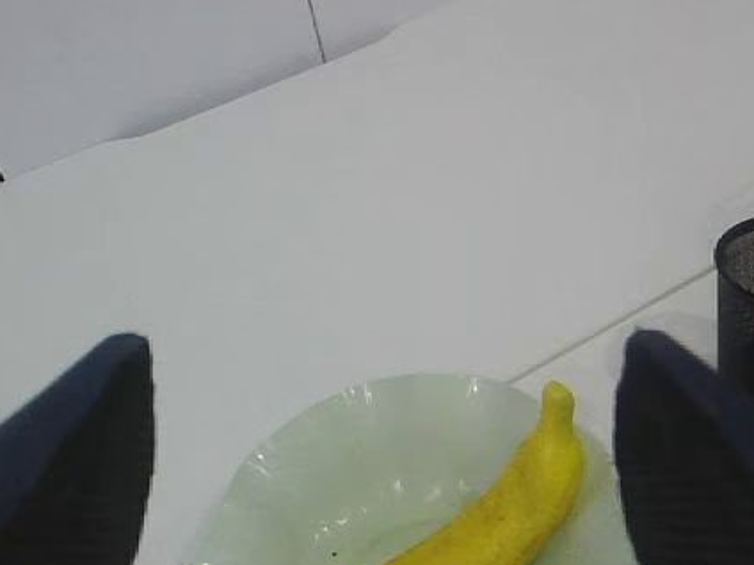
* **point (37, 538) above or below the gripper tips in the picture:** Below
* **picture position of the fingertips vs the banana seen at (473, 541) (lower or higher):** Higher
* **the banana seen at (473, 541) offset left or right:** Right 5.0 cm
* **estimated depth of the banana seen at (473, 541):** 44.8 cm
